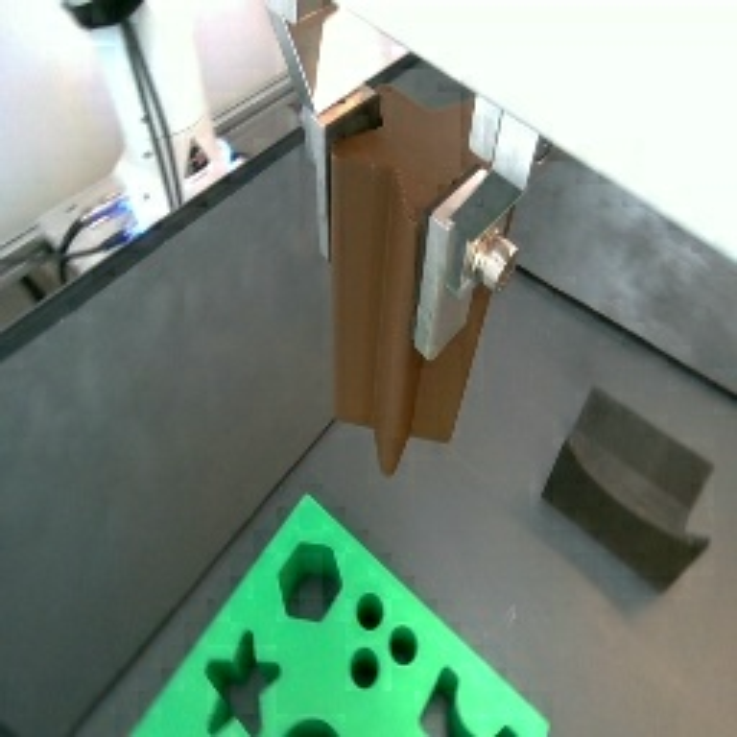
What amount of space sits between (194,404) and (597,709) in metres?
0.394

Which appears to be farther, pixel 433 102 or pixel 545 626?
pixel 433 102

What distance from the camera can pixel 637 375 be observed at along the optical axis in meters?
0.533

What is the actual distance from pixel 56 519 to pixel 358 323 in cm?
32.9

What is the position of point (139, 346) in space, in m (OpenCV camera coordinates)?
(-0.194, -0.016, 0.395)

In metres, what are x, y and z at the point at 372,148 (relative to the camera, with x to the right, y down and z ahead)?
(0.004, -0.048, 0.130)

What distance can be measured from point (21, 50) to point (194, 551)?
662 mm

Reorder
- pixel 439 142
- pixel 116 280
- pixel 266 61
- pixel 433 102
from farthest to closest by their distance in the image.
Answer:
pixel 266 61, pixel 433 102, pixel 116 280, pixel 439 142

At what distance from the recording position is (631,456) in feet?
1.514

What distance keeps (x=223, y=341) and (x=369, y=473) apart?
180mm

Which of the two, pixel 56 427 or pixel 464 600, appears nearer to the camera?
pixel 56 427

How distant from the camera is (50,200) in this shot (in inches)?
30.38

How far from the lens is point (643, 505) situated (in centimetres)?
44.1

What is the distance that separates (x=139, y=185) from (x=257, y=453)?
329 millimetres

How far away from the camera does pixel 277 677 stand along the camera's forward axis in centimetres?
34.6

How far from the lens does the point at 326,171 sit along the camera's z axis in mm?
132

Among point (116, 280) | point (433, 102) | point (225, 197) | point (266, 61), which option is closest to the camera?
point (116, 280)

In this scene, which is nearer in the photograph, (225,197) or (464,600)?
(464,600)

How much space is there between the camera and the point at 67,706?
354 millimetres

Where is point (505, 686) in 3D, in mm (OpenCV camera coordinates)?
(106, 172, 325)

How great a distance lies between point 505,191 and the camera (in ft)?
0.354

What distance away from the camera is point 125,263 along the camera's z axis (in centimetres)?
39.8

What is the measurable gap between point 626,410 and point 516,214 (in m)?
0.260
